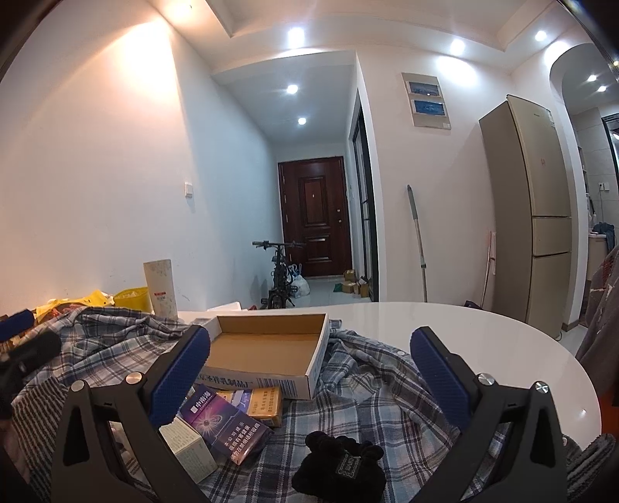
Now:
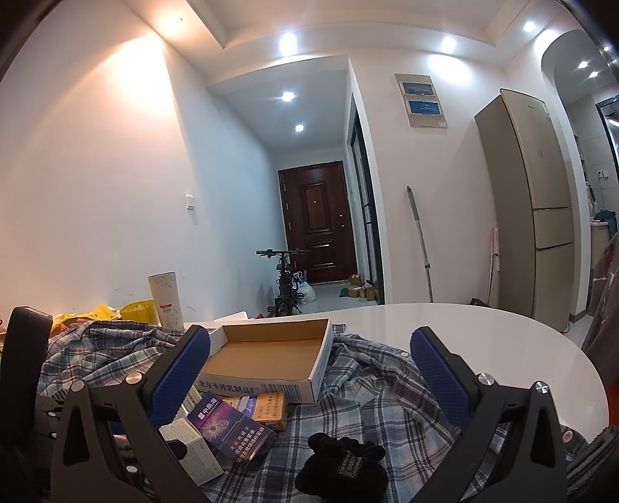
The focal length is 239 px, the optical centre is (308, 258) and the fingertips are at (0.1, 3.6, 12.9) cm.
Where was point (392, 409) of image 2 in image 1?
[389, 409]
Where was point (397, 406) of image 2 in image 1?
[394, 405]
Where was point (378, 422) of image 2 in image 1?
[375, 421]
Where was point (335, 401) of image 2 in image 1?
[331, 398]
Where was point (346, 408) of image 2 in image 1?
[343, 406]
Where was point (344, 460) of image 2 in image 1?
[342, 460]
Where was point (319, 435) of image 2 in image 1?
[317, 434]
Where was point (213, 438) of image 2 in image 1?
[207, 434]
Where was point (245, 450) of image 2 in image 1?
[240, 447]
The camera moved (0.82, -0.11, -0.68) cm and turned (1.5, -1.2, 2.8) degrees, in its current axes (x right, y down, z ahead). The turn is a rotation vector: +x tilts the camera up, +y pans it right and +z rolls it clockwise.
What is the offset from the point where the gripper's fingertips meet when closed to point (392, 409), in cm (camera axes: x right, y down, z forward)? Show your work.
Match in image 1: (389, 409)
Lens distortion: large, but it mostly cancels out here
Corrected for the turn = (389, 409) rotated by (-1.5, 1.2, -2.8) degrees = (404, 415)
Disparity in x = 404 - 392 = 12 px
Pixels from centre = 404 - 308 = 96 px
Depth = (focal length * move right - pixels from centre * move ahead) / disparity = (239 * 0.82 - 96 * (-0.68)) / 12 = (195.98 - (-65.28)) / 12 = 261.26 / 12 = 21.8 cm
Right of the camera ~ 9.5 cm
Down from the camera ~ 17.2 cm
Offset = (right, down, depth) - fingertips = (9.5, 17.2, 21.8) - (0.1, 3.6, 12.9) = (9.4, 13.6, 8.9) cm
Would closing now pinch that exact spot? no
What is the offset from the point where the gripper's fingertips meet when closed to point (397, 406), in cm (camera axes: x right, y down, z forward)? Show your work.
Match in image 1: (394, 405)
Lens distortion: large, but it mostly cancels out here
Corrected for the turn = (394, 405) rotated by (-1.5, 1.2, -2.8) degrees = (409, 410)
Disparity in x = 409 - 397 = 12 px
Pixels from centre = 409 - 308 = 101 px
Depth = (focal length * move right - pixels from centre * move ahead) / disparity = (239 * 0.82 - 101 * (-0.68)) / 12 = (195.98 - (-68.68)) / 12 = 264.66 / 12 = 22.1 cm
Right of the camera ~ 10.2 cm
Down from the camera ~ 16.9 cm
Offset = (right, down, depth) - fingertips = (10.2, 16.9, 22.1) - (0.1, 3.6, 12.9) = (10.1, 13.3, 9.2) cm
Would closing now pinch that exact spot? no
